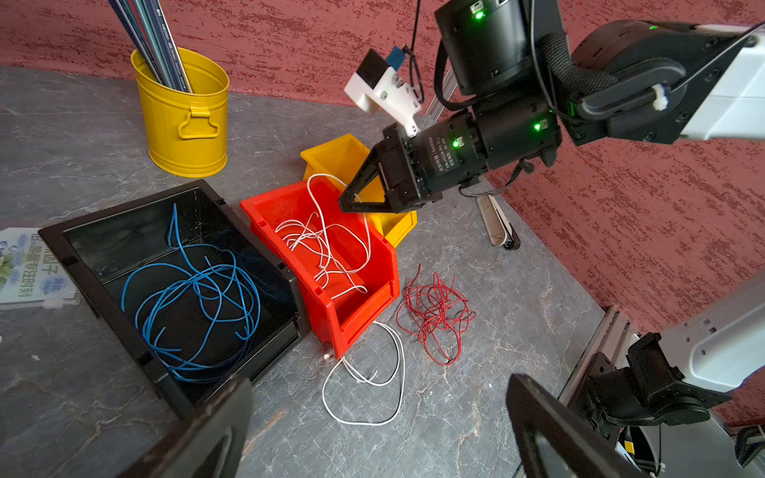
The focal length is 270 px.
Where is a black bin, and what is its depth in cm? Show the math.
Location: (124, 214)
Edge pixels: (120, 204), (259, 376)
Size in pixels = √((259 - 120)² + (376 - 204)²) = 221 px
Physical size ≈ 18.2 cm
Distance = focal length · physical size / size in pixels = 270 · 18.2 / 221 = 22.2 cm
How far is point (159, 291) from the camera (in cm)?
26.3
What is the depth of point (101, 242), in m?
0.227
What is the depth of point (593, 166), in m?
0.643
